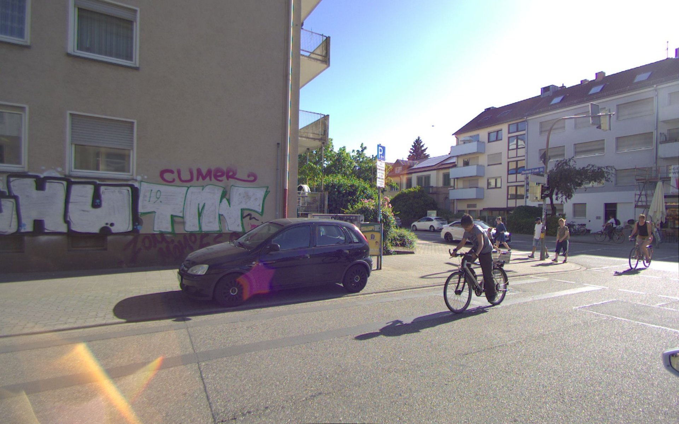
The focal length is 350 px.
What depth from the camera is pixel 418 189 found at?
45.1 m

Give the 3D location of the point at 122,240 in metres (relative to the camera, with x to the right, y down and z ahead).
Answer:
(-5.55, 0.64, 8.81)

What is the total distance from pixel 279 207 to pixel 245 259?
508 centimetres

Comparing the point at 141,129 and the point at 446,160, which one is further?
the point at 446,160

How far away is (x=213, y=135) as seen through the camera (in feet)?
32.2

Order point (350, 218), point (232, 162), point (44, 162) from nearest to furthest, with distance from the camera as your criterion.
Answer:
1. point (44, 162)
2. point (232, 162)
3. point (350, 218)

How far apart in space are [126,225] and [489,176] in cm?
4147

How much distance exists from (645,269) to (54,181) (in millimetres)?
16236

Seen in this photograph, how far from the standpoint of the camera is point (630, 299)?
6.39 m

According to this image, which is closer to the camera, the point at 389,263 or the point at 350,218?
the point at 389,263

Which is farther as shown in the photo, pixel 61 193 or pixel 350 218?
pixel 350 218

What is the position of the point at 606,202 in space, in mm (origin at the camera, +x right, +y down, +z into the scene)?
(24251, -1067, 31971)

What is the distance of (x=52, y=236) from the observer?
26.7 feet

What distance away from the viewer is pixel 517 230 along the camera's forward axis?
3117 centimetres

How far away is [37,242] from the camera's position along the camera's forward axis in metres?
7.95

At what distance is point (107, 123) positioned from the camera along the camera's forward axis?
8650mm

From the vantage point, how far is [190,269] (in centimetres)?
587

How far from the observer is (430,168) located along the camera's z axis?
5019cm

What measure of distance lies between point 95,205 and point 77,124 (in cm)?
191

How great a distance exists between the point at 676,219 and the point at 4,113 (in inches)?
1559

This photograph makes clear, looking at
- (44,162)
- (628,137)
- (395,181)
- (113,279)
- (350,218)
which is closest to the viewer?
(113,279)

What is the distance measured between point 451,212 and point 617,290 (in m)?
37.1

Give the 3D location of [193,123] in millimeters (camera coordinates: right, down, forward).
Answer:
(-4102, -2409, 9595)
